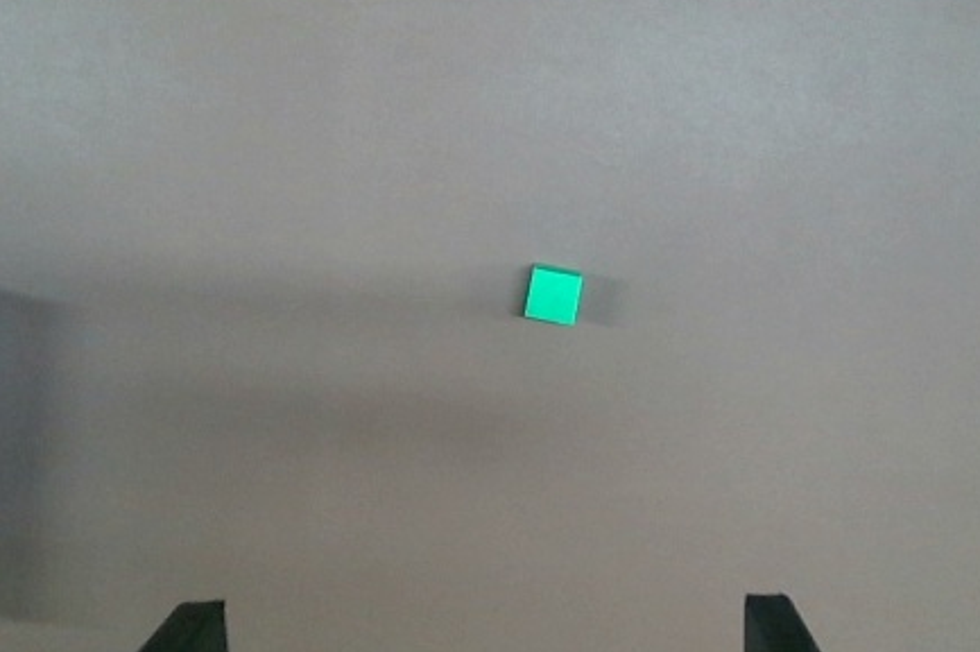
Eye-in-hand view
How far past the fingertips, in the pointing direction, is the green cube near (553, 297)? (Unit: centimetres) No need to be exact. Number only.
45
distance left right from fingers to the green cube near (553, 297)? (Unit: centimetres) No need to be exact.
2 right
